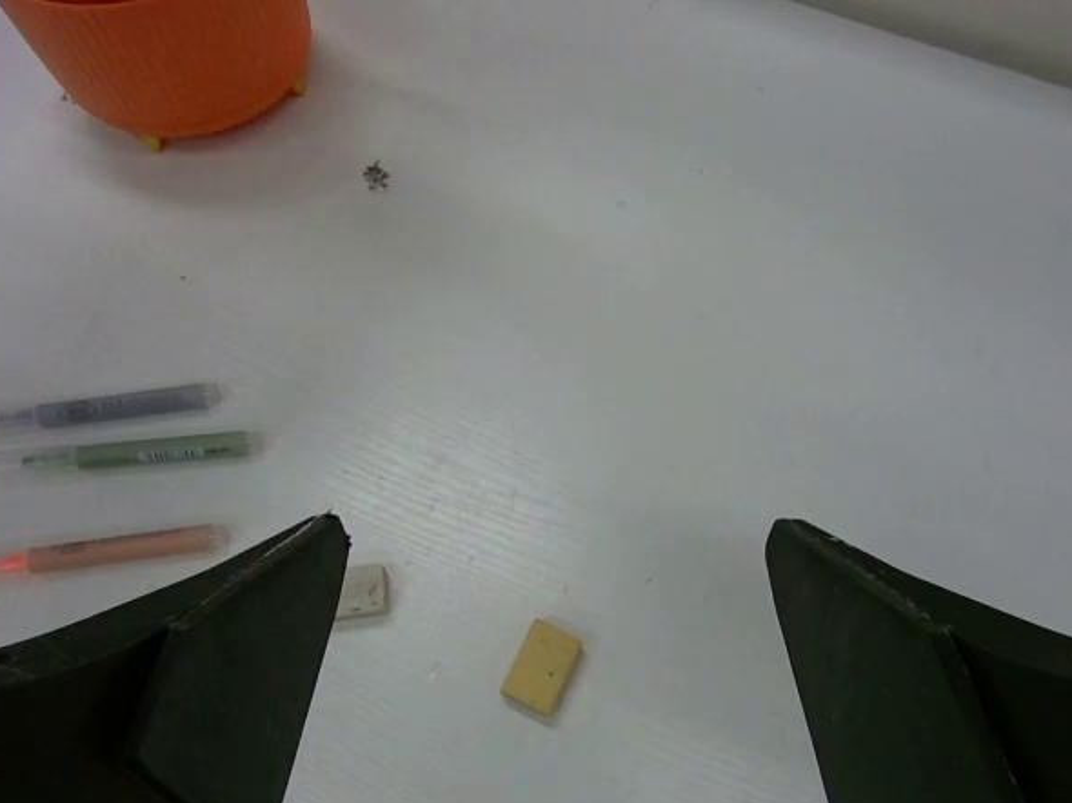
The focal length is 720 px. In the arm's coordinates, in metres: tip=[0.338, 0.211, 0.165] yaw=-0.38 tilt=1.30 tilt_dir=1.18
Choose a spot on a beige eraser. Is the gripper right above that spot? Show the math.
Beige eraser: pixel (535, 682)
Where the gripper would land: (546, 650)
Error right in the image ≈ -0.005 m
Error up in the image ≈ -0.013 m
Image right, in the arm's axes = (cos(yaw), sin(yaw)) = (cos(-0.38), sin(-0.38)) = (0.929, -0.371)
Image up, in the arm's axes = (-sin(yaw), cos(yaw)) = (0.371, 0.929)
Move = error right × image right + error up × image up = -0.005 × (0.929, -0.371) + (-0.013) × (0.371, 0.929) = (-0.009, -0.010) m
New position = tip + move = (0.338, 0.211) + (-0.009, -0.010) = (0.329, 0.201) m
Distance to move = √((-0.009)² + (-0.010)²) = 0.013 m
Lined up (within 0.02 m)? 0.013 < 0.02, so yes
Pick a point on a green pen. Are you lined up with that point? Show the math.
Green pen: pixel (240, 444)
Where the gripper would land: (546, 650)
Error right in the image ≈ -0.141 m
Error up in the image ≈ 0.090 m
Image right, in the arm's axes = (cos(yaw), sin(yaw)) = (cos(-0.38), sin(-0.38)) = (0.929, -0.371)
Image up, in the arm's axes = (-sin(yaw), cos(yaw)) = (0.371, 0.929)
Move = error right × image right + error up × image up = -0.141 × (0.929, -0.371) + 0.090 × (0.371, 0.929) = (-0.098, 0.136) m
New position = tip + move = (0.338, 0.211) + (-0.098, 0.136) = (0.240, 0.347) m
Distance to move = √((-0.098)² + 0.136²) = 0.168 m
Lined up (within 0.02 m)? 0.168 ≥ 0.02, so no
